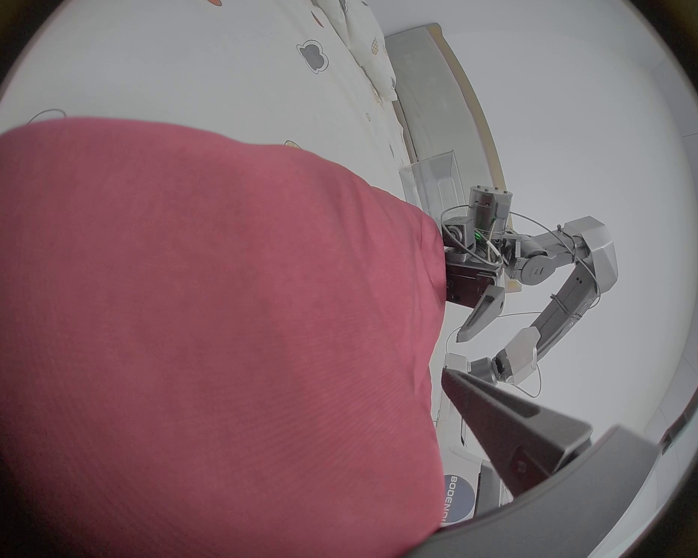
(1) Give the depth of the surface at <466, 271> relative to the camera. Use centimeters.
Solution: ~18.8cm.
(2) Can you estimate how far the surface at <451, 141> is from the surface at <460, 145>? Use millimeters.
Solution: ~46mm.
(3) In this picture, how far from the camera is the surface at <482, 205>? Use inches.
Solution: ~8.1in.
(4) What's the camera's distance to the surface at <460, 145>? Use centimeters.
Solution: ~67.5cm.
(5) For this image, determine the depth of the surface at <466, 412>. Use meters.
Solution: ~0.063m.
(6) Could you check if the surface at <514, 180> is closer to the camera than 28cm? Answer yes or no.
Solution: No.
